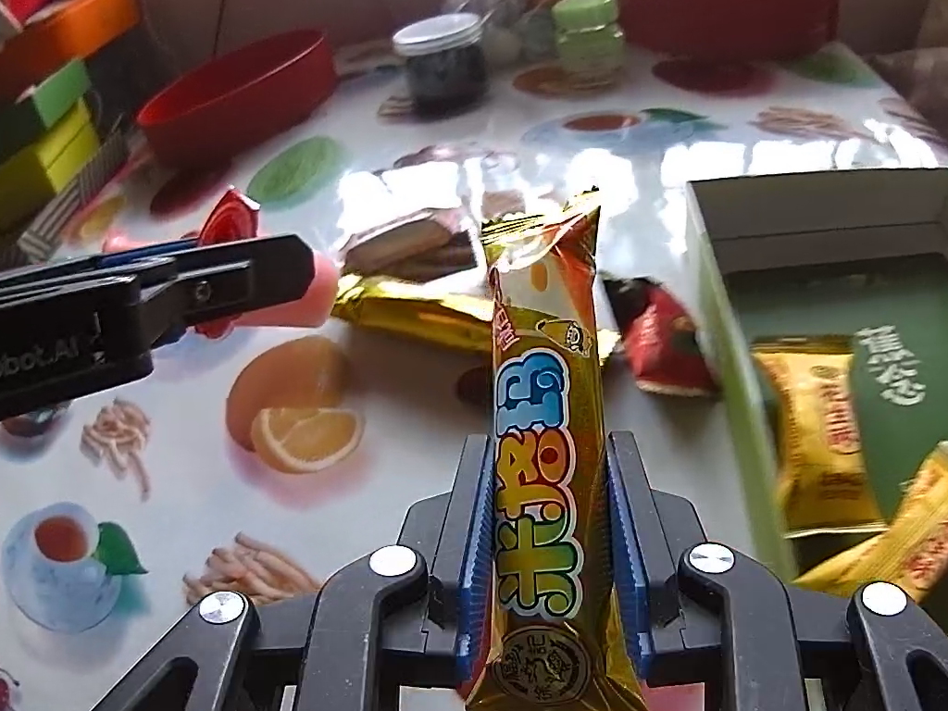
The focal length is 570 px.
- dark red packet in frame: true
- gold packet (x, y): (407, 310)
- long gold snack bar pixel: (545, 441)
